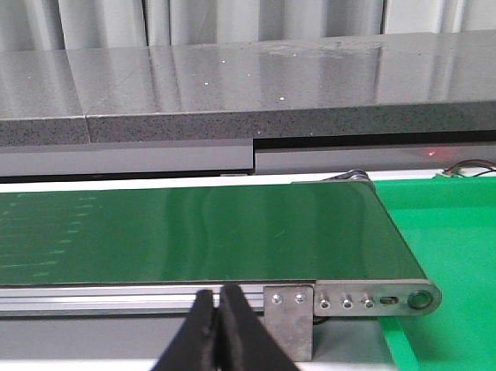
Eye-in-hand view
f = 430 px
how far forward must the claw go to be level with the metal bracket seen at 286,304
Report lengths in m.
Approx. 0.158 metres.
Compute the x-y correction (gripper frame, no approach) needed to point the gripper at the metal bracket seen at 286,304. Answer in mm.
Shift 45 millimetres to the right and 100 millimetres down.
